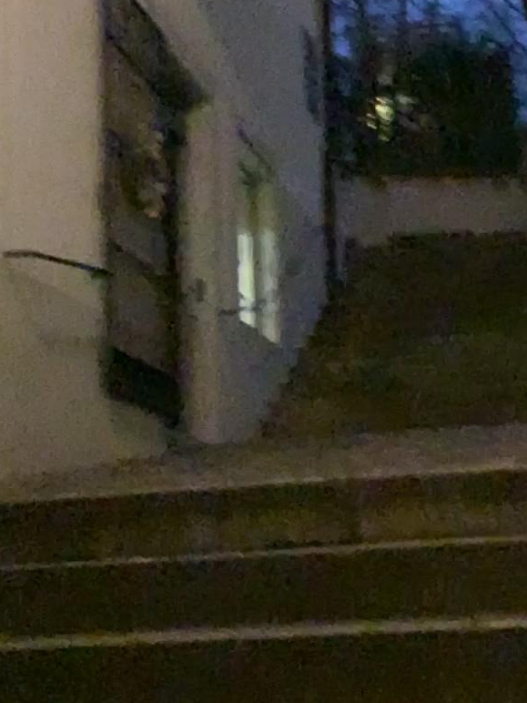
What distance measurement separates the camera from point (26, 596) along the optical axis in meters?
3.27

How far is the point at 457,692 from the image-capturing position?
2.73m

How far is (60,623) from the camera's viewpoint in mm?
3145

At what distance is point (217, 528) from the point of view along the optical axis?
11.3 feet

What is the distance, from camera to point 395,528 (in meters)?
3.33
